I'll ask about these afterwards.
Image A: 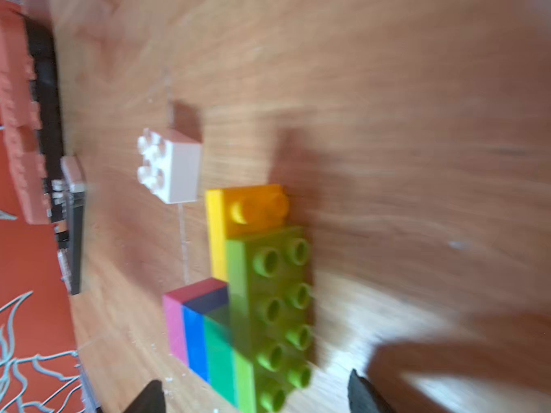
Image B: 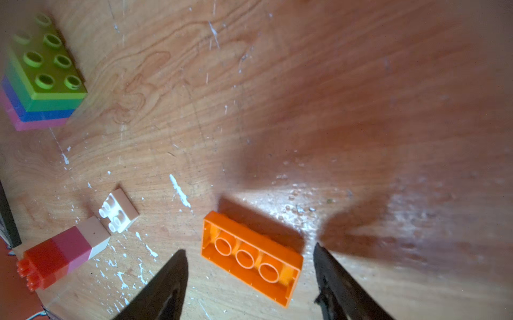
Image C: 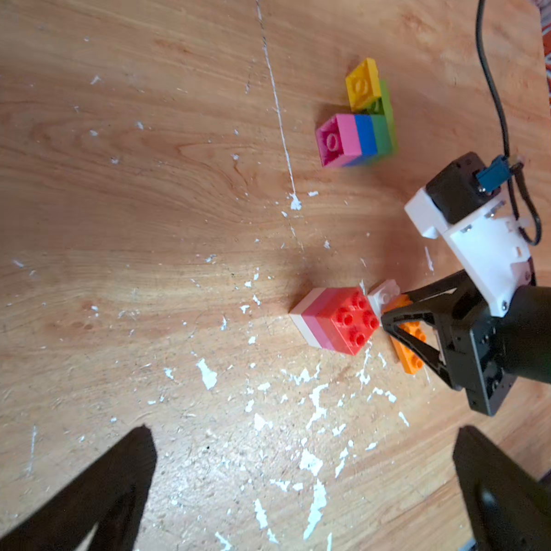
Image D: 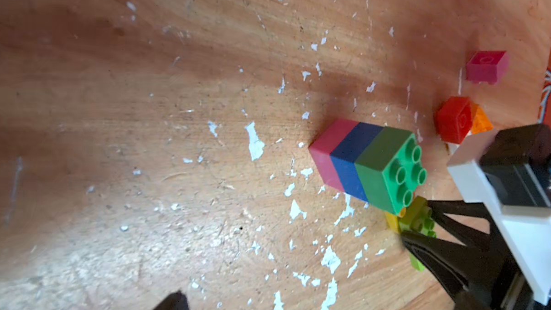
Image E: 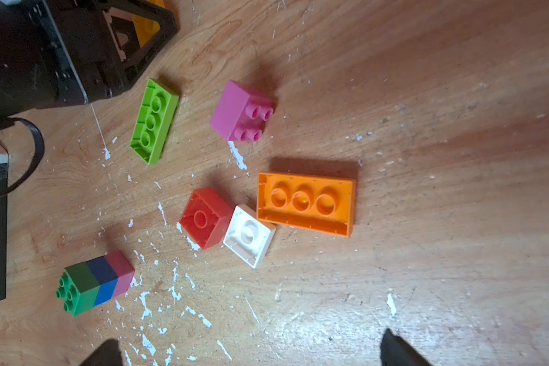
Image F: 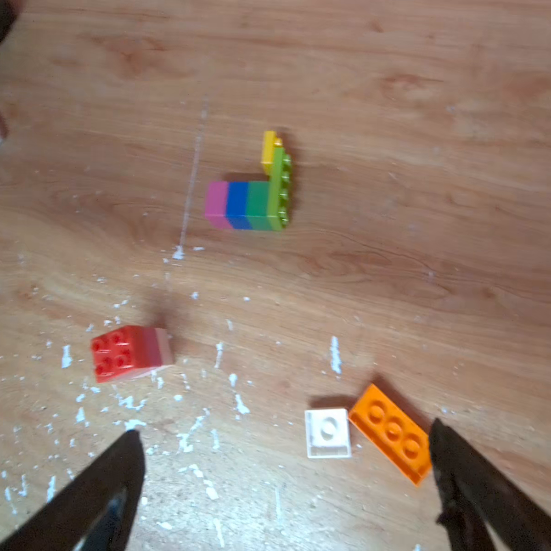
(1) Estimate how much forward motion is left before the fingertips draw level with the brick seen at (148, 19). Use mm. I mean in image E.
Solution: 208
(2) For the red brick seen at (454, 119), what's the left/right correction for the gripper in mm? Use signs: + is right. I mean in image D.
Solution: 125
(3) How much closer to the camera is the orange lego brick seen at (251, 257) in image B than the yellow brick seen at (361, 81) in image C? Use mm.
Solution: 175
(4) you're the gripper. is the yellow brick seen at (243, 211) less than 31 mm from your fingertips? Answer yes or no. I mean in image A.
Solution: No
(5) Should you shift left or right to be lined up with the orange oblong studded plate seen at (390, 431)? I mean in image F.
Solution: right
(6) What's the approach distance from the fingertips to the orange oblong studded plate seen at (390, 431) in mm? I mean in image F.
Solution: 97
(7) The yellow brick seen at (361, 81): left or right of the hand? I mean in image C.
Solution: right
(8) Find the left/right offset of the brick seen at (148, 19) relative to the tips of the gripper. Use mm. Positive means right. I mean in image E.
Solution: -88
